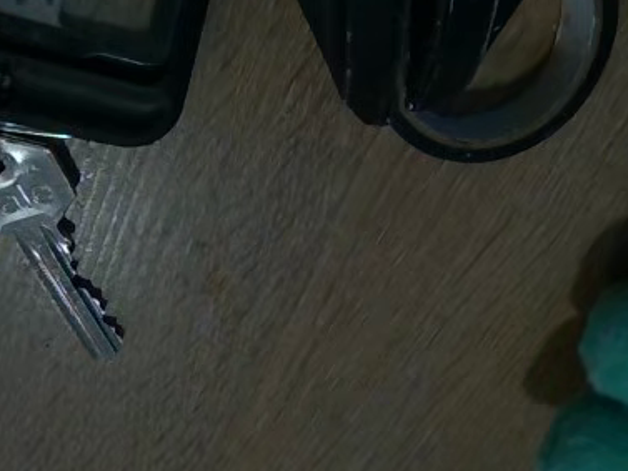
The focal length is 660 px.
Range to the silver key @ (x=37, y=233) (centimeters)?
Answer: 13.8 cm
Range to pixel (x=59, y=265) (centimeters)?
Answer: 14.3 cm
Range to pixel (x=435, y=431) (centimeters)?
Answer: 19.2 cm
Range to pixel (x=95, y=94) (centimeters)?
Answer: 12.2 cm
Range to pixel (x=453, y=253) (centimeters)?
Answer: 15.9 cm
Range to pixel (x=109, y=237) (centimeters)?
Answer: 14.2 cm
